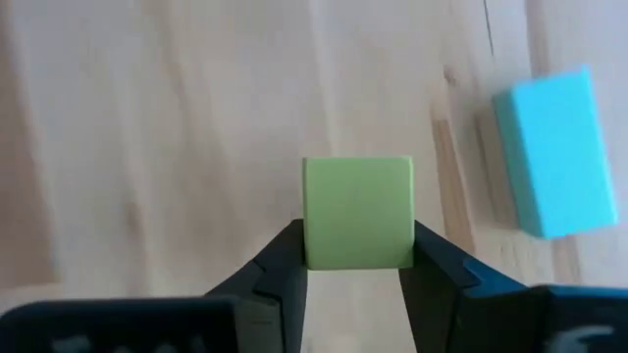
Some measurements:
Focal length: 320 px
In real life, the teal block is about 0.063 meters long.
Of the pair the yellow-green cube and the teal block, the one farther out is the teal block.
